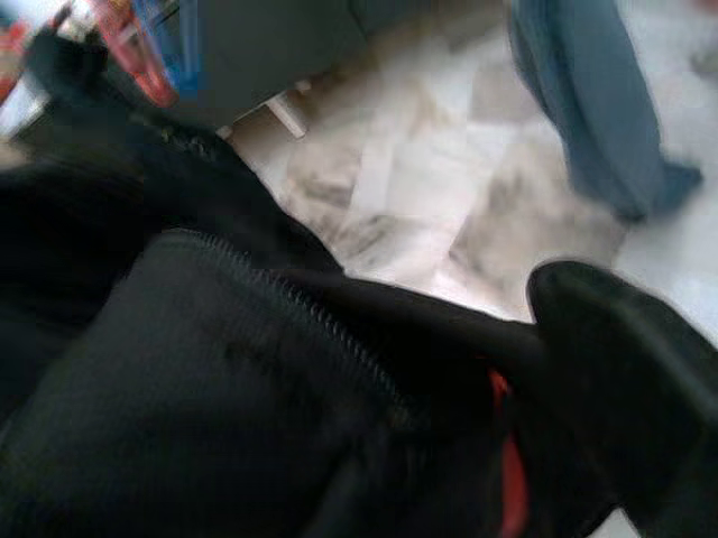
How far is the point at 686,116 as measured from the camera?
0.807 metres

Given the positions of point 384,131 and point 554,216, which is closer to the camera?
point 554,216

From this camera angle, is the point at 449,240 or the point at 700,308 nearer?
the point at 700,308

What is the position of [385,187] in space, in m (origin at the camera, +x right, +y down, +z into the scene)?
(0.062, -0.179, 1.081)

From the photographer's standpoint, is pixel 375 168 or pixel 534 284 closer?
pixel 534 284

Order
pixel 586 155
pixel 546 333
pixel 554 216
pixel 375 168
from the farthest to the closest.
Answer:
pixel 375 168
pixel 554 216
pixel 586 155
pixel 546 333

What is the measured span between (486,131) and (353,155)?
35.5 cm

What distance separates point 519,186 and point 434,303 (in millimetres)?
873

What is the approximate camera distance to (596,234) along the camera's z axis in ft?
2.576

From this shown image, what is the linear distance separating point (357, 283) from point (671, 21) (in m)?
1.131

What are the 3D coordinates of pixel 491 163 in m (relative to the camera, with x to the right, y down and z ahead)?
(0.281, -0.211, 0.957)

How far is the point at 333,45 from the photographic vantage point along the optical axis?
1061 millimetres

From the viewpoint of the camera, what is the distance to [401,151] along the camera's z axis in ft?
3.636

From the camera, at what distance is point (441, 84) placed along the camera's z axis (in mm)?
1143

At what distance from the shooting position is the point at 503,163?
0.942 meters

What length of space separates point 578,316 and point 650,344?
0.044 ft

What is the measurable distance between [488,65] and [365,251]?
0.546 m

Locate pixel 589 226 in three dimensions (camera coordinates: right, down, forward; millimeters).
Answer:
(408, -63, 798)

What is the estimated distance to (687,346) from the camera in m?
0.062

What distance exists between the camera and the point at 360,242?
104.8 cm

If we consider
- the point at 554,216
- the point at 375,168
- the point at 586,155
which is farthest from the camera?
the point at 375,168

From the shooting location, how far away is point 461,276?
0.882 meters
